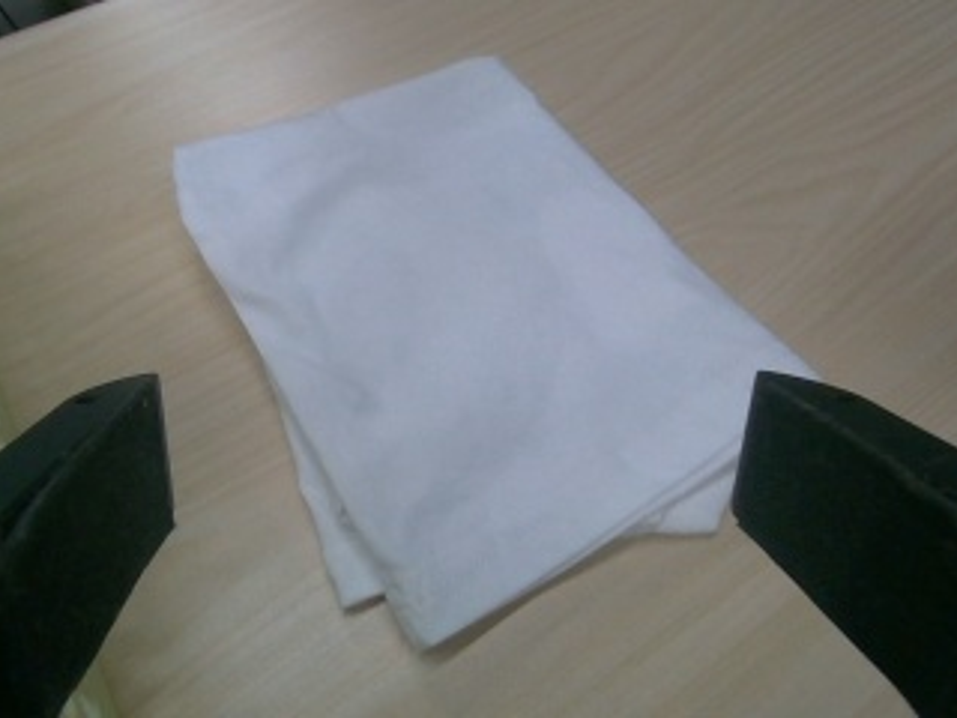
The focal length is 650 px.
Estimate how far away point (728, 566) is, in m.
0.20
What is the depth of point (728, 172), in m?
0.29
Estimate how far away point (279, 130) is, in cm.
28.6
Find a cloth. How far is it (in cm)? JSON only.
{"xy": [471, 327], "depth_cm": 24.2}
